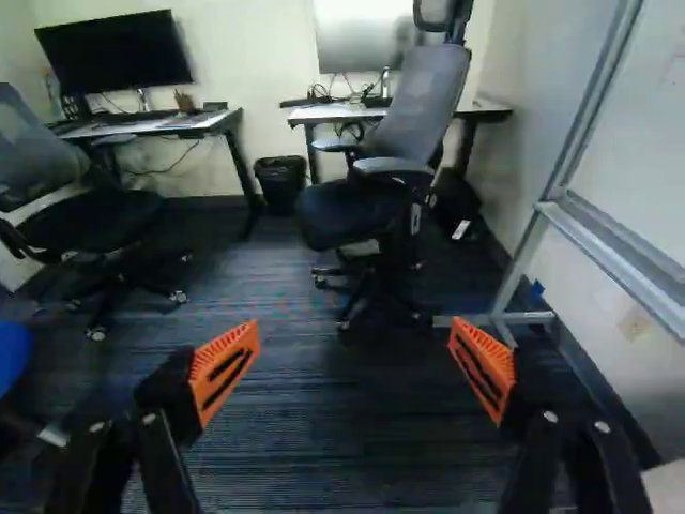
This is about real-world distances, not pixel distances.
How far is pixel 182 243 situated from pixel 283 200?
0.76m

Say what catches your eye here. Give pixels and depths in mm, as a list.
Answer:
- office chair (369, 203): 1023 mm
- bin (280, 184): 1872 mm

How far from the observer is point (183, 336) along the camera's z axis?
1.20 metres

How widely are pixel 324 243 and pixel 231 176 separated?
160.2 cm

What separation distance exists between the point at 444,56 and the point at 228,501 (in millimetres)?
1509

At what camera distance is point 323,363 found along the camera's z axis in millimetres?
1074

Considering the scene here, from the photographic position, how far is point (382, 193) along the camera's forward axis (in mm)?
1082

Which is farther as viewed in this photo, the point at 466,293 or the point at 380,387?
the point at 466,293

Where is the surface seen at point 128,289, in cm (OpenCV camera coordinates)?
(-122.4, 11.6, 139.2)

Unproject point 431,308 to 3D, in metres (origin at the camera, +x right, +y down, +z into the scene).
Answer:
(0.401, 0.203, 1.283)

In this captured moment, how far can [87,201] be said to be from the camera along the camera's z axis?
1171mm

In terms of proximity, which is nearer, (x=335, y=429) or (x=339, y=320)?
(x=335, y=429)

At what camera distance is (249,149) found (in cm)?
194.2

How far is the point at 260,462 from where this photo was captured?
821 millimetres

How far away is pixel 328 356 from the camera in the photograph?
110.0 cm

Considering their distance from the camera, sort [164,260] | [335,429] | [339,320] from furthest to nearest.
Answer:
[164,260] → [339,320] → [335,429]

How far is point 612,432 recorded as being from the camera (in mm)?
95

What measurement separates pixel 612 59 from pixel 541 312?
91.1cm
